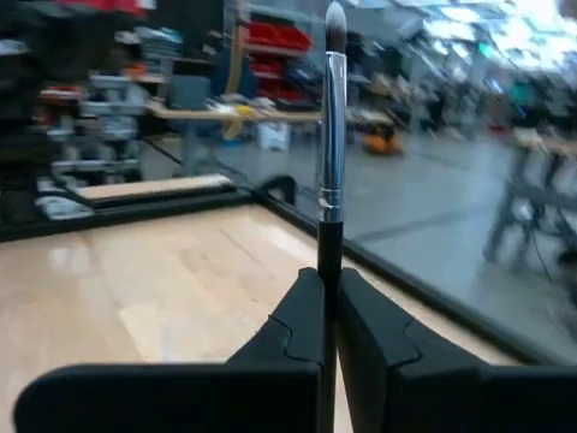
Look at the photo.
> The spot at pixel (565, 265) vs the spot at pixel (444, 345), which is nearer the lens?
spot at pixel (444, 345)
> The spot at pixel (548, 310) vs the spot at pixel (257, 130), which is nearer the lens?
spot at pixel (548, 310)
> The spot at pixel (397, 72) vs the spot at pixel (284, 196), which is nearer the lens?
spot at pixel (284, 196)
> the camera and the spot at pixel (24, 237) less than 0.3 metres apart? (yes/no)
No
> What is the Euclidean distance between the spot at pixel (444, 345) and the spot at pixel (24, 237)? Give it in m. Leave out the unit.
0.58
